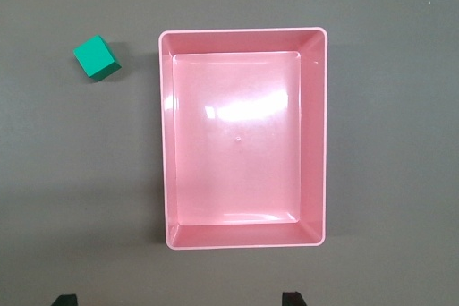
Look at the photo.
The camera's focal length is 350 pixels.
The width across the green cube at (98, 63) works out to 52 mm.
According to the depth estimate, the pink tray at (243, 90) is 594 mm from the camera.
